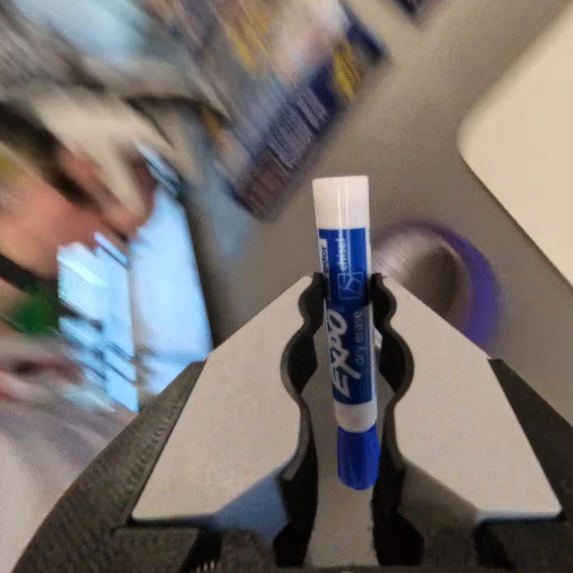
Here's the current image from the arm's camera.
Looking at this photo, is the point at (568, 41) or the point at (78, 4) farther from where the picture was taken?
A: the point at (568, 41)
B: the point at (78, 4)
B
Tell me the distance from the viewpoint to the point at (339, 50).
A: 1563 mm
B: 397 mm
C: 788 mm
B
Does the point at (146, 335) fall at a range of less than 1000 mm from the camera?
A: No
B: Yes
A
What's the range from the camera to the point at (15, 176)?
A: 613 mm
B: 2588 mm
C: 299 mm
D: 1260 mm
B
How far away from the viewer does the point at (305, 112) sit?
A: 268 mm
B: 437 mm
B
In this picture, how far from the camera is the point at (312, 74)?
A: 122 mm
B: 224 mm
C: 410 mm
D: 752 mm
C
